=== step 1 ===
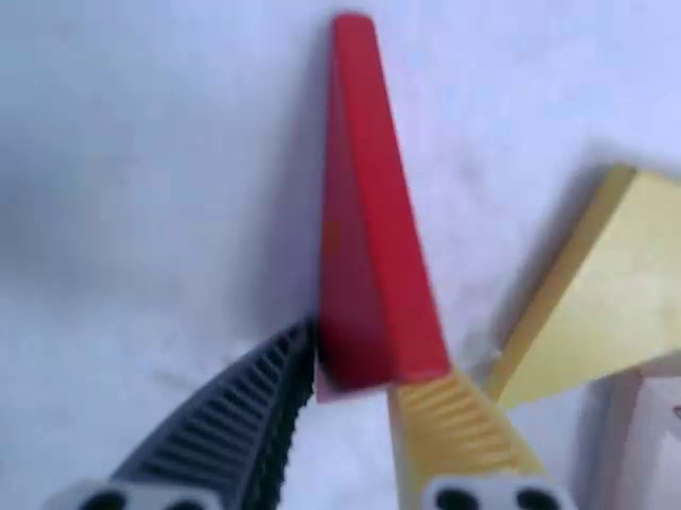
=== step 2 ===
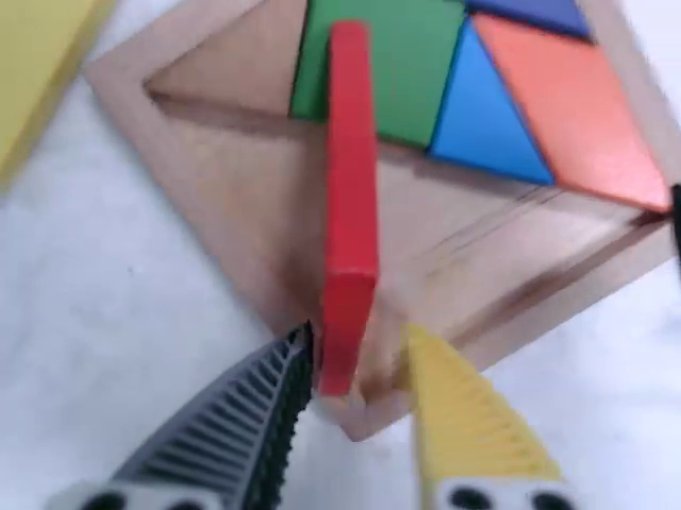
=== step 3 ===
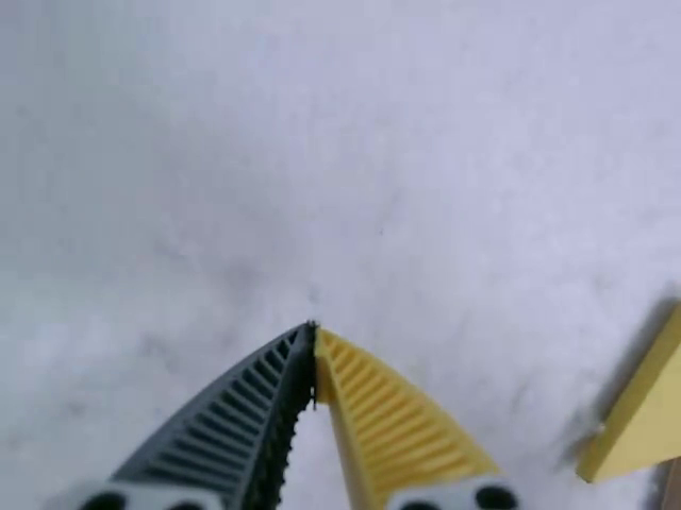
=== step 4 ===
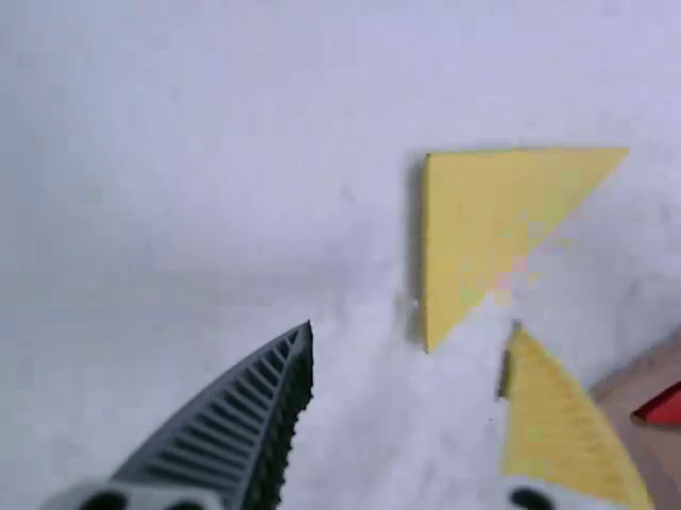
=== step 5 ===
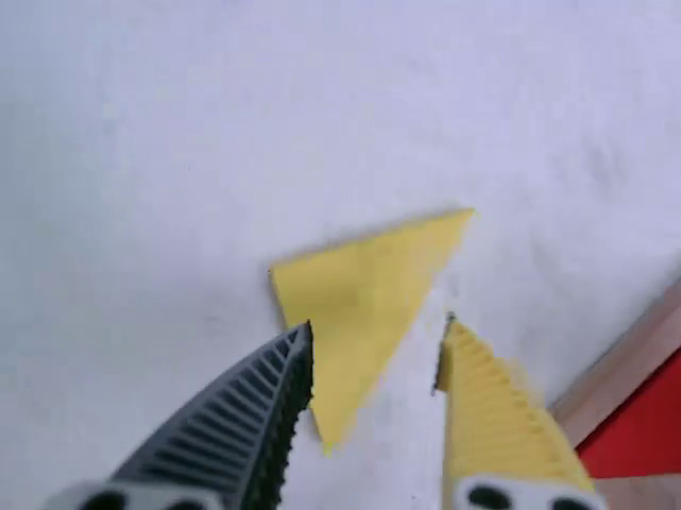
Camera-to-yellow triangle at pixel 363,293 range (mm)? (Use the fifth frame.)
around 153mm
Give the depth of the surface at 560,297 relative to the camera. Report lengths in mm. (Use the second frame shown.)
around 131mm
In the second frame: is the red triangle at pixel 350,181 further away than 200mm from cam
no
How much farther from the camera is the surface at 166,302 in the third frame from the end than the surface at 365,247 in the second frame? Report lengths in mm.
63mm
